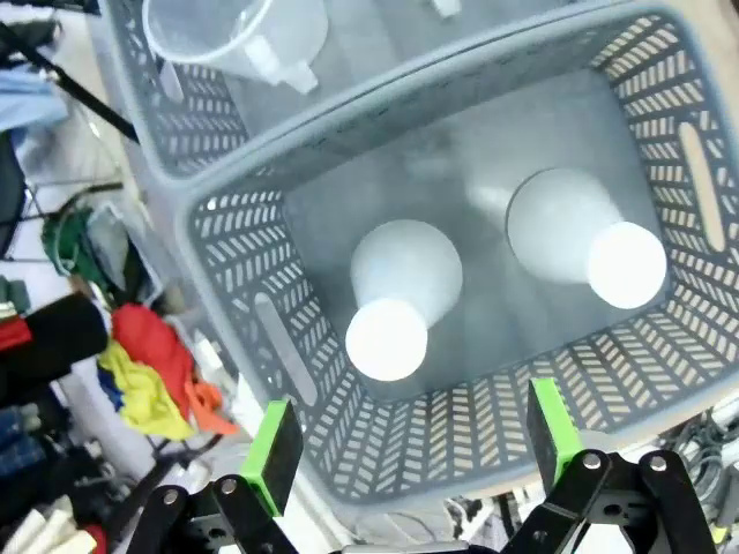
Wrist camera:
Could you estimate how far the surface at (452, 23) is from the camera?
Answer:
Depth: 26.9 cm.
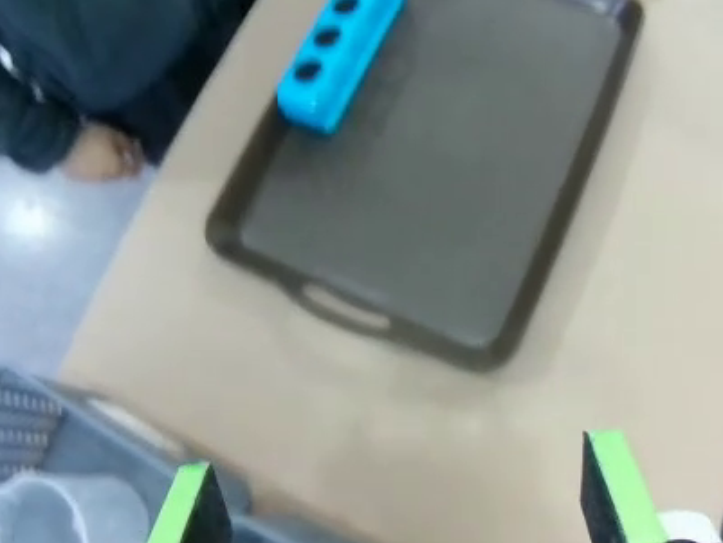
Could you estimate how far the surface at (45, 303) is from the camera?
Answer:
Depth: 163.0 cm.
